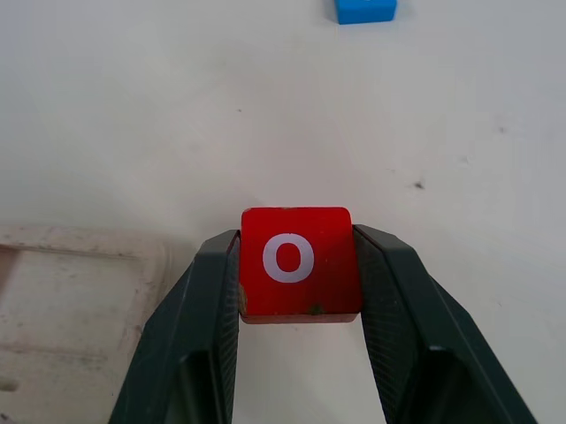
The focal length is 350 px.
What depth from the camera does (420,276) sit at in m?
0.068

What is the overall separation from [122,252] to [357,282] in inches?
3.51

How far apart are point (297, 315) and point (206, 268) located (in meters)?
0.031

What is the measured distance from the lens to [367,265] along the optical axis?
0.085 meters

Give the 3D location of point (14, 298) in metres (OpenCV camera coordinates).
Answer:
(-0.101, 0.033, 0.132)

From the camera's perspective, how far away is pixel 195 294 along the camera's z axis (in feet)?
0.218

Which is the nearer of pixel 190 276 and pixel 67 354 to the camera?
pixel 190 276

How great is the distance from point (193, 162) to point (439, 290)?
0.122 m

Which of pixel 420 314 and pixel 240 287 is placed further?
pixel 240 287

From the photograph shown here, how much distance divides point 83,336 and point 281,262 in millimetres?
83

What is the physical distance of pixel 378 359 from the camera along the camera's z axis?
0.075m

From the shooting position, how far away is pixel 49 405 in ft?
0.378

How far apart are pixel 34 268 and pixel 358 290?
12.7 cm

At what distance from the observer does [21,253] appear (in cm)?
14.1

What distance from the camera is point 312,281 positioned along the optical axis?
9.3 centimetres

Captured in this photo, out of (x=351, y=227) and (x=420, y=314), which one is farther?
(x=351, y=227)

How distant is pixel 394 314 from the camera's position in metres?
0.066

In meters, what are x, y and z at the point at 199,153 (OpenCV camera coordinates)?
(-0.037, -0.028, 0.163)

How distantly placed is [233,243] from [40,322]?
0.302 feet

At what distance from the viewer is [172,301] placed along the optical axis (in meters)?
0.067

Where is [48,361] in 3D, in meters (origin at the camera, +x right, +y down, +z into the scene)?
(-0.081, 0.053, 0.121)

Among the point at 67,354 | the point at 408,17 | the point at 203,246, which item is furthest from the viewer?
the point at 408,17

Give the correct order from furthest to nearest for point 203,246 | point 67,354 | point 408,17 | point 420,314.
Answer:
1. point 408,17
2. point 67,354
3. point 203,246
4. point 420,314
